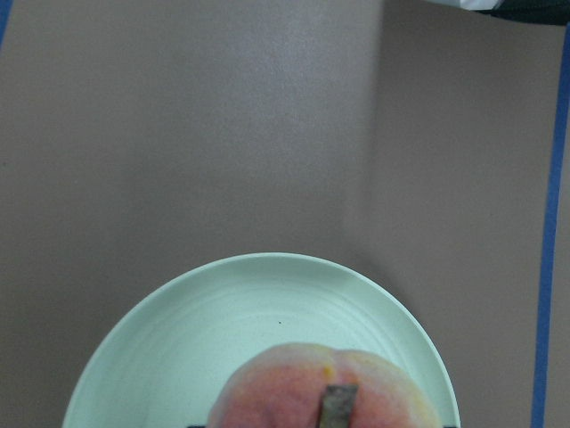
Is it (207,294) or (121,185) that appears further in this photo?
(121,185)

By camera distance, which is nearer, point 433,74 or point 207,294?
point 207,294

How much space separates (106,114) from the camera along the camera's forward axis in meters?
0.280

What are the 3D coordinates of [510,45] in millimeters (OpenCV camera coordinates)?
(180, -134, 327)

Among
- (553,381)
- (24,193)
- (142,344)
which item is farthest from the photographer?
(553,381)

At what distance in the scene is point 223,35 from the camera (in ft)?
0.976

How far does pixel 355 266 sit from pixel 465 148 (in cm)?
12.4

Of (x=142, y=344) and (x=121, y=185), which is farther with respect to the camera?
(x=121, y=185)

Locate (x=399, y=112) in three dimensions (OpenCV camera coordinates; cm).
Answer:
(8.5, -7.5, 30.8)

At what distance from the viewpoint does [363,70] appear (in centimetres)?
30.8

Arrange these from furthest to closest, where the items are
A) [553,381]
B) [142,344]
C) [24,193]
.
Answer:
[553,381] > [24,193] > [142,344]

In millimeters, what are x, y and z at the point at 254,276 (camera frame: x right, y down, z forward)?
(-19, 40, 258)

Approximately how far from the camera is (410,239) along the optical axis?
29.7cm

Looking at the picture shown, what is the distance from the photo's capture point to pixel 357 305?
0.271 metres

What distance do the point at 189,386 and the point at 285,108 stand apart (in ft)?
0.650

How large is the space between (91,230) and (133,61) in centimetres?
12.0

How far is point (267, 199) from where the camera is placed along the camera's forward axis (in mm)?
287

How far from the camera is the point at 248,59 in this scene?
0.976 feet

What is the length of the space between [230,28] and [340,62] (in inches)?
3.34

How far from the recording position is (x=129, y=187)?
0.276 m

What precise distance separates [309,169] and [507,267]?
0.164m

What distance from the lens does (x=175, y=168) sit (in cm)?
28.1

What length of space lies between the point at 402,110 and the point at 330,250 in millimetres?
119
